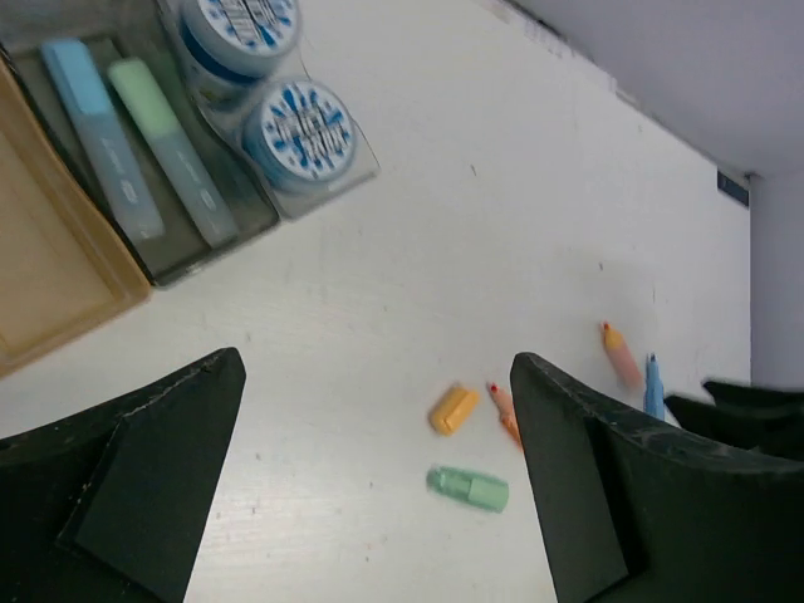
Can you estimate how far the orange-tan bin at pixel (50, 269) is from the smoky grey bin at pixel (202, 258)? No need to be exact. 9 cm.
For the log: distance between the blue marker at pixel (104, 132) and the green marker at pixel (170, 150)? No need to be exact. 4 cm.
Estimate depth: the orange-tan bin at pixel (50, 269). No need to be exact. 28 cm.
Does a 1.4 cm opening suffice to grasp the blue marker at pixel (104, 132) across its width? Nope.
